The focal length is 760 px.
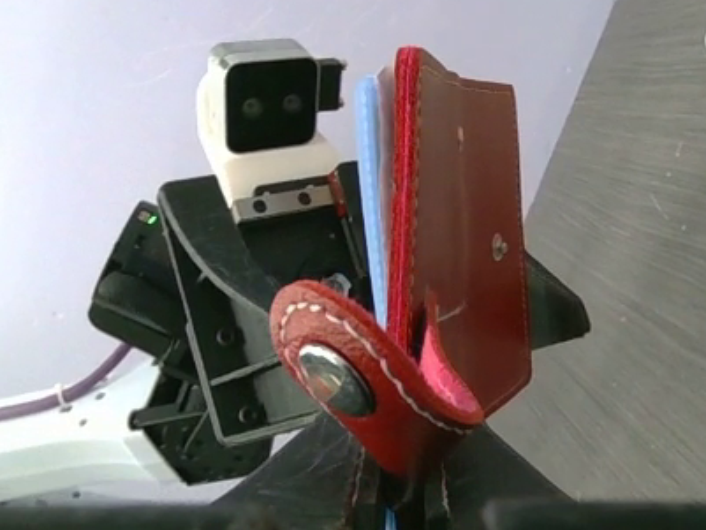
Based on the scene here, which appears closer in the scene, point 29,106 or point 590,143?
point 590,143

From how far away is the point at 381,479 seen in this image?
0.084 metres

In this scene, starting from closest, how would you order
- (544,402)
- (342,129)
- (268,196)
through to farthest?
1. (268,196)
2. (544,402)
3. (342,129)

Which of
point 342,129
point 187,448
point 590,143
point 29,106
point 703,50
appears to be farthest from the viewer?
point 29,106

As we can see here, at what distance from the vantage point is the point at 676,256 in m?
0.449

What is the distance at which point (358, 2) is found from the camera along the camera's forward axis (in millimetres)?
759

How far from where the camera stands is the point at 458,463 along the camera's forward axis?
0.289 ft

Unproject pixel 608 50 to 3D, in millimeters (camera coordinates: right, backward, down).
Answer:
(233, -678, -196)

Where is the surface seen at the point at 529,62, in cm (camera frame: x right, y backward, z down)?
(18.3, -77.9, -20.9)

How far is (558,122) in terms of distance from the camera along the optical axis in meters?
0.744

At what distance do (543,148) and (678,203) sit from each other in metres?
0.310

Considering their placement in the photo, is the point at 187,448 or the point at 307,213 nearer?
the point at 307,213

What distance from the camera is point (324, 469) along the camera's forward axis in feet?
0.286

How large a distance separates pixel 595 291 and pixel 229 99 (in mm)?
327

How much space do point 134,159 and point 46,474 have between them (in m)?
0.396

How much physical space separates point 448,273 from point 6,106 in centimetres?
75.2

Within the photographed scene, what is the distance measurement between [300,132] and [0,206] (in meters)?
0.553

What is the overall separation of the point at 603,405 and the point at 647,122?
8.66 inches

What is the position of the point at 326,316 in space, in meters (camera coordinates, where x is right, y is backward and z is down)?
(-0.003, -0.084, 0.006)

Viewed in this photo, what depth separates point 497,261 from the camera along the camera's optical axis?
0.138 metres

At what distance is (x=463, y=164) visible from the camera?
0.419 ft

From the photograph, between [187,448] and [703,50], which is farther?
[703,50]

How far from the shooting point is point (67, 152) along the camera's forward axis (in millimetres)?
782
